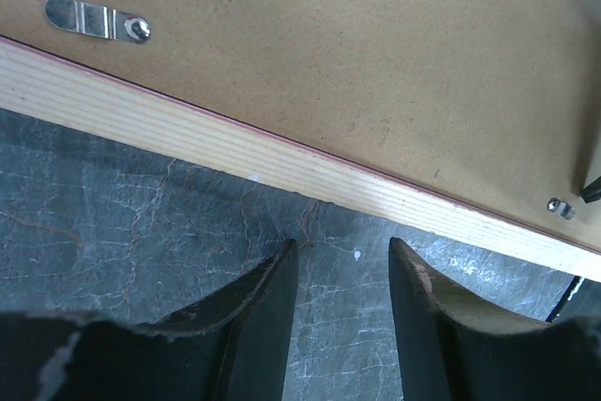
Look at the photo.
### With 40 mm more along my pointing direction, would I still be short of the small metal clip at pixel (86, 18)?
No

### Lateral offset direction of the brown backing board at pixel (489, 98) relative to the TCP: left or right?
Right

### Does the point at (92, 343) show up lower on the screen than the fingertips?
Yes

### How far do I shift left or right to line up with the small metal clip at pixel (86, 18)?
Left by 66 mm

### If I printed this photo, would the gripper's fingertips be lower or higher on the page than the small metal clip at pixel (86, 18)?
Lower

